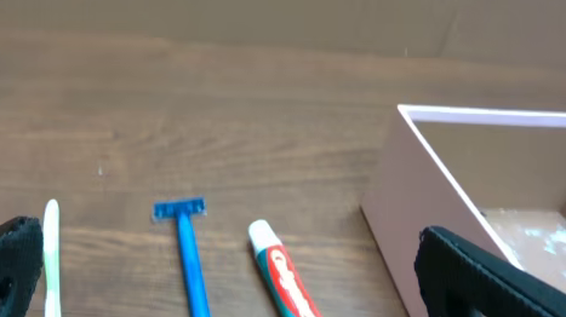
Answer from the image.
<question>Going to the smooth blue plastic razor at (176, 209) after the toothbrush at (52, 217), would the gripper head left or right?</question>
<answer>right</answer>
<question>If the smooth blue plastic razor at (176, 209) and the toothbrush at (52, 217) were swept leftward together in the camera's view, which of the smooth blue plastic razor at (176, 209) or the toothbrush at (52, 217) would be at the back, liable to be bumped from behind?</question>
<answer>the smooth blue plastic razor</answer>
